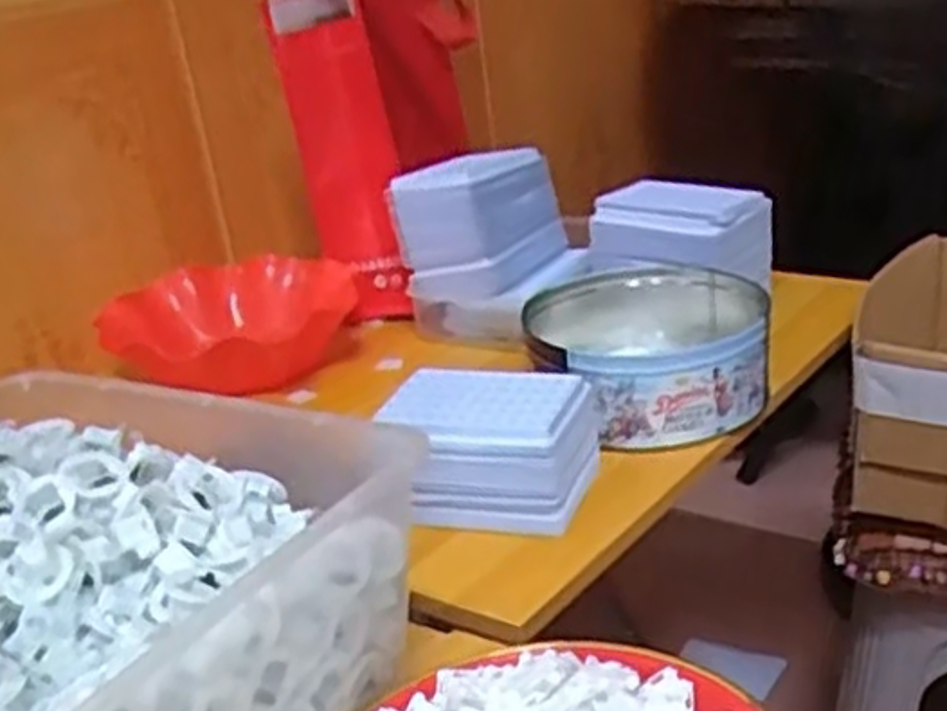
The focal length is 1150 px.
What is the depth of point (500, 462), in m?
0.718
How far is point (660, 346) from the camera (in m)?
0.837
